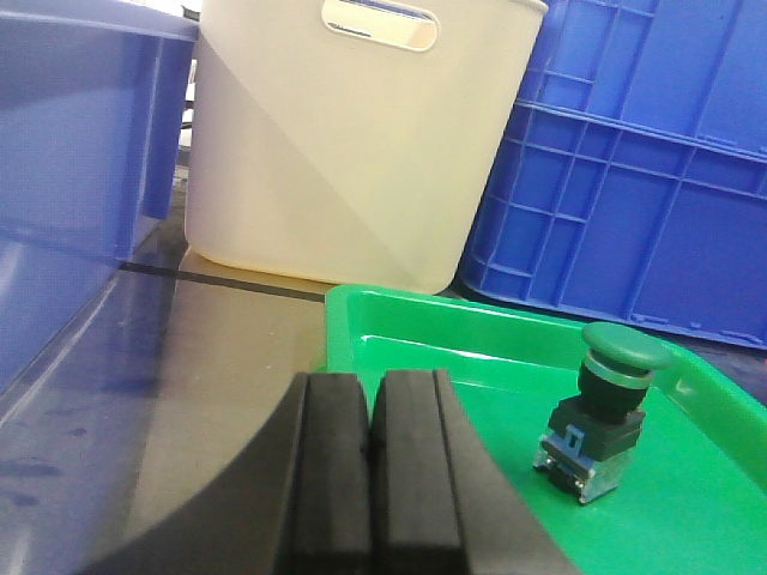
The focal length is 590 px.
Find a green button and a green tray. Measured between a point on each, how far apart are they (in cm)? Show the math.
Green button: at (605, 409), depth ≈ 26.1 cm
Green tray: at (396, 325), depth ≈ 38.6 cm
Difference in the image plane ≈ 8.9 cm
Depth difference = 38.6 − 26.1 = 12.5 cm
Distance = √(difference in the image plane² + depth difference²) = √(8.9² + 12.5²) = 15.3 cm
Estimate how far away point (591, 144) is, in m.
0.46
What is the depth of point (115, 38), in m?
0.29
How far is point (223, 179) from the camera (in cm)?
41.7
